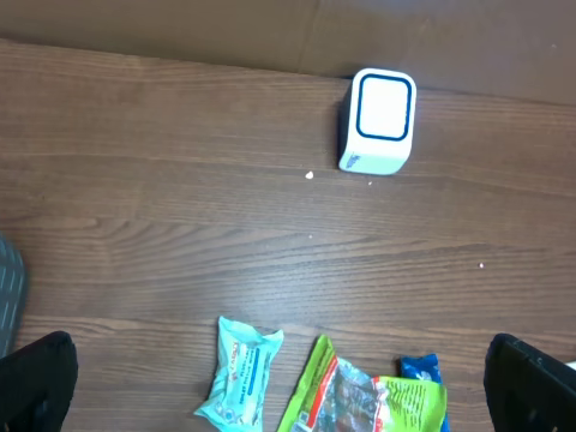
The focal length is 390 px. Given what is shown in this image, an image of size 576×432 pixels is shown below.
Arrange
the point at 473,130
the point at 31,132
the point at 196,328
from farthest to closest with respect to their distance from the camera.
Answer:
the point at 473,130 > the point at 31,132 > the point at 196,328

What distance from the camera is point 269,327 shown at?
0.49m

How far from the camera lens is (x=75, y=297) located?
457 mm

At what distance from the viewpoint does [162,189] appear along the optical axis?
20.27 inches

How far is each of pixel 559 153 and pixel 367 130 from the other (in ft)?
1.18

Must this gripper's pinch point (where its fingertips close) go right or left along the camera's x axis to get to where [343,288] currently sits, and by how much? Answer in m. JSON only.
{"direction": "right", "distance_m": 0.077}

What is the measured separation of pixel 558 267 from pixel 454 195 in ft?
0.60

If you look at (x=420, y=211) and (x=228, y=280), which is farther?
(x=420, y=211)

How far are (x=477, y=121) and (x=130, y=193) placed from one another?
0.54m

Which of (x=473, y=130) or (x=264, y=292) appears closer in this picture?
(x=264, y=292)

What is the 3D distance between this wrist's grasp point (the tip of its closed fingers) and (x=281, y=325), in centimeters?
40.7

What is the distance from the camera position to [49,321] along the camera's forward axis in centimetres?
44.4

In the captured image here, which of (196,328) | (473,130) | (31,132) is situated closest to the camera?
(196,328)

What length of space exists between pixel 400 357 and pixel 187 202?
0.34 meters

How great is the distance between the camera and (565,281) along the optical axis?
57.4 centimetres

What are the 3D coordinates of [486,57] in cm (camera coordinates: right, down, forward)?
(28.8, -23.1, 57.1)

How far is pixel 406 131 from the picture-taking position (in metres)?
0.53

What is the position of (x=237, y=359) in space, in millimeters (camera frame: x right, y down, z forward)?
(-57, 158, 428)

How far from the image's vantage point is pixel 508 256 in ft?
1.87

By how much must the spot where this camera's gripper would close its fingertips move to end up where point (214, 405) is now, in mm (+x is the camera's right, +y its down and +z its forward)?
(-76, 171, 323)

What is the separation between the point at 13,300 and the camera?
402 mm

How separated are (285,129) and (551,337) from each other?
18.64 inches

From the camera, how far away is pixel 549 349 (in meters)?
0.54

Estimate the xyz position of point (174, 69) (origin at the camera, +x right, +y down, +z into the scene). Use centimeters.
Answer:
(-16.8, -21.8, 57.1)

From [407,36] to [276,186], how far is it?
27.3 cm

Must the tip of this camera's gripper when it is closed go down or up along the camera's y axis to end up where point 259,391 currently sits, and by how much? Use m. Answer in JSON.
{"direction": "down", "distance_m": 0.159}
